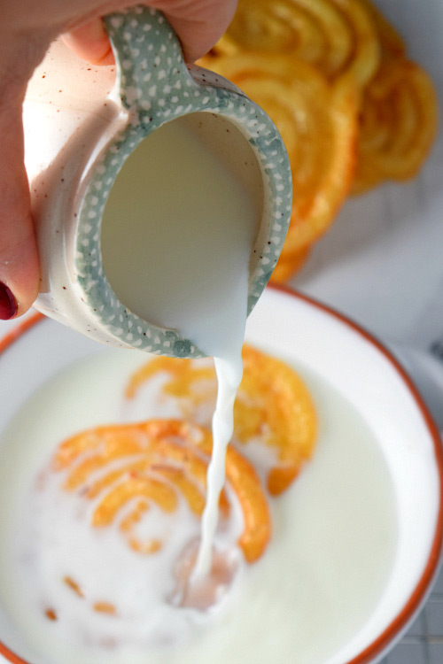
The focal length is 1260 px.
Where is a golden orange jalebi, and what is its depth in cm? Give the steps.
Position in the image: (159, 477)
Opposite edges: (56, 452), (267, 504)
Apparent size = sqrt((267 - 56)**2 + (504 - 452)**2) = 217 px
Physical size ~ 8.8 cm
Distance = focal length * physical size / apparent size = 1260 * 8.8 / 217 = 51.1 cm
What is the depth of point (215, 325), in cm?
42.1
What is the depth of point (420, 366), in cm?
56.6
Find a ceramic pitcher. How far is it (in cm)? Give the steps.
Position in the image: (101, 145)
Opposite edges: (98, 339), (162, 15)
Apparent size = sqrt((162 - 98)**2 + (339 - 15)**2) = 330 px
Physical size ~ 9.1 cm
Distance = focal length * physical size / apparent size = 1260 * 9.1 / 330 = 34.7 cm
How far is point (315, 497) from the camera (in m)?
0.509
